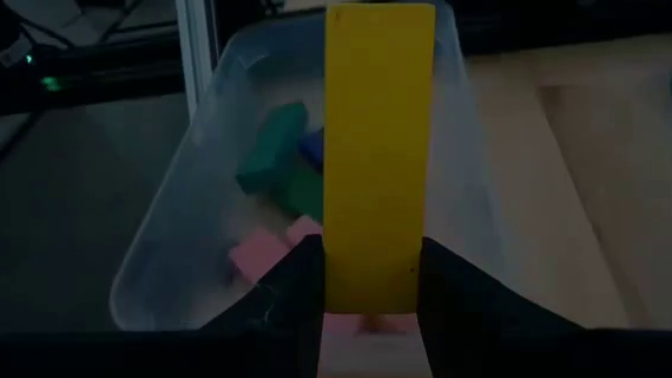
What does the yellow block at <380, 34> measure across?

2.4 cm.

how long is the yellow block at <380, 34>

7.3 cm.

How far does the camera sit from the yellow block at <380, 34>?

8.7 cm.

